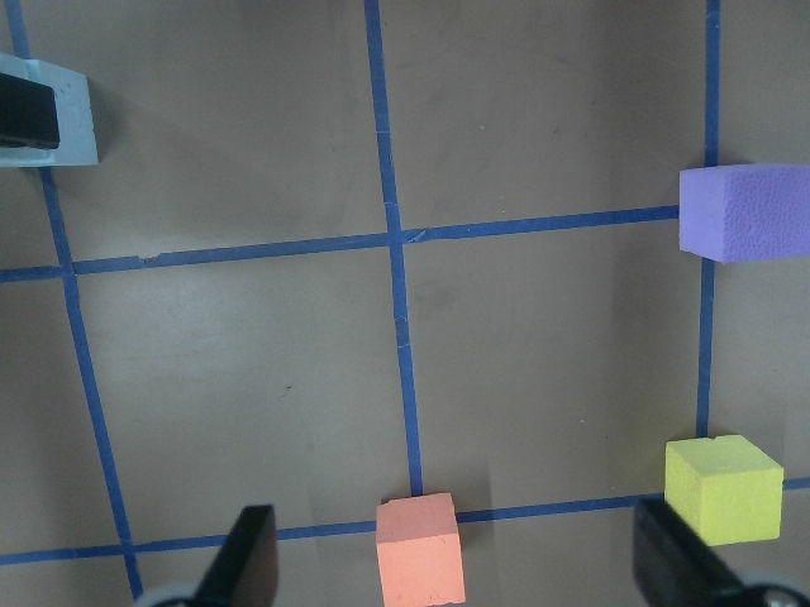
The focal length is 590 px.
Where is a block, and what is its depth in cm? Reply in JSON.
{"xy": [724, 483], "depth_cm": 42.3}
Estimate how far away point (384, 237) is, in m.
0.43
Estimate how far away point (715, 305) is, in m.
0.45
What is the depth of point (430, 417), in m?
0.47
